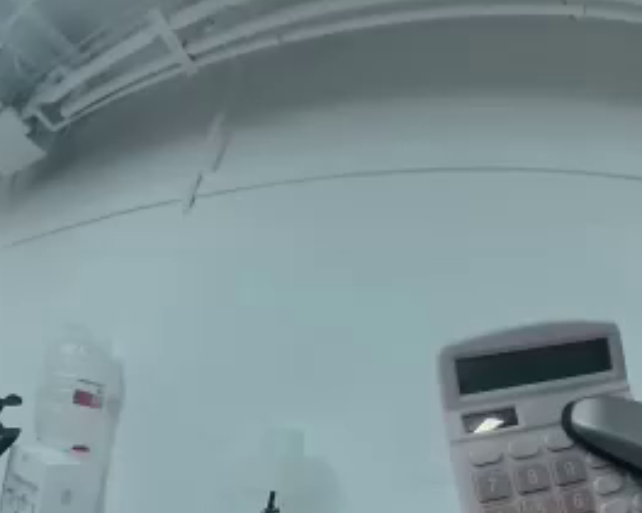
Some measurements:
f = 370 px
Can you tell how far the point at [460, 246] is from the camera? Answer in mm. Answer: 1239
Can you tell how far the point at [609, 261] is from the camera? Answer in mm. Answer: 1046
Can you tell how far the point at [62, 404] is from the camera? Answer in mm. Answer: 1156
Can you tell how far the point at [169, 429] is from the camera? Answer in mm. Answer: 1201
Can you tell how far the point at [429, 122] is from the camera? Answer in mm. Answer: 1624
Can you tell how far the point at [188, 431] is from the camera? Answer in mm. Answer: 1169
